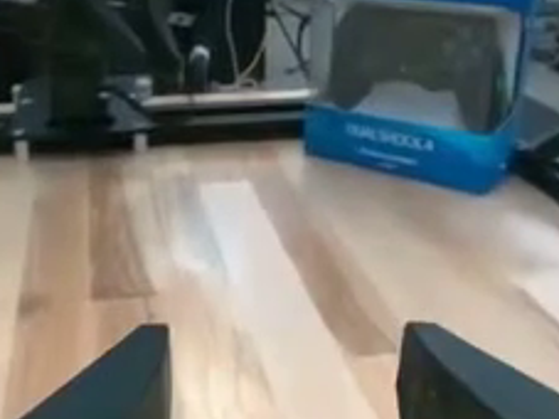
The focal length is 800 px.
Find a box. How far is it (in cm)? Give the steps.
Location: (427, 1)
Endpoints: (312, 60), (523, 68)
Size in the image = √((523 - 312)² + (68 - 60)²) = 211 px
Actual size ≈ 18.0 cm
Distance from the camera = focal length · actual size / size in the image = 800 · 18.0 / 211 = 68.2 cm
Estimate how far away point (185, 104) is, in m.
0.81
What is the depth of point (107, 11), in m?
0.59
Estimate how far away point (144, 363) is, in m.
0.09
